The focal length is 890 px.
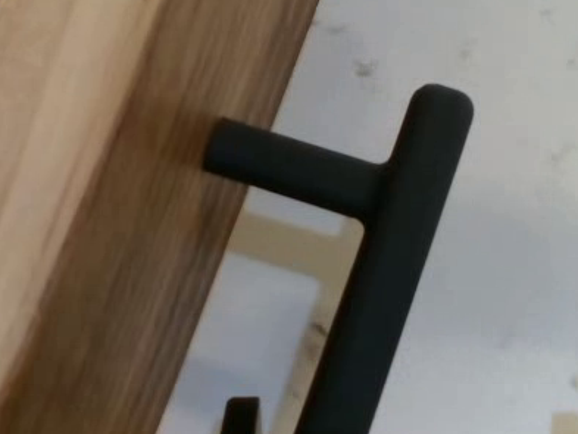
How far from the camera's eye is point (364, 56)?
0.932 feet

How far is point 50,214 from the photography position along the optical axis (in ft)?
0.430

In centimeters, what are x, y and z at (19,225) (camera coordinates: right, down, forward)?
(-3.9, 0.1, 13.1)

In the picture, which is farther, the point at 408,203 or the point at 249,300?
the point at 249,300

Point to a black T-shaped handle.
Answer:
[372, 268]

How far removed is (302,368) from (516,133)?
96 mm

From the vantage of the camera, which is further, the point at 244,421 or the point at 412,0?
the point at 412,0

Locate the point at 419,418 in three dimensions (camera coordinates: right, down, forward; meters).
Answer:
(0.037, 0.057, 0.247)

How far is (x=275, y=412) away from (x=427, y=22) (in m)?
0.131

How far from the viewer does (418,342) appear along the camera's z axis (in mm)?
254

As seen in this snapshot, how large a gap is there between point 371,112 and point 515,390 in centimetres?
9.5

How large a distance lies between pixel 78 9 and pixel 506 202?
0.162 meters

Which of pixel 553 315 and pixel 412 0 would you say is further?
pixel 412 0

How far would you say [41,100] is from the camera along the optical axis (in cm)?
13.5

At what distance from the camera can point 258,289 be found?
264mm

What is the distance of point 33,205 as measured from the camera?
0.132 metres

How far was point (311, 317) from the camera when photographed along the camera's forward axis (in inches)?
10.23

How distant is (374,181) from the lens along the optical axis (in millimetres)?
180
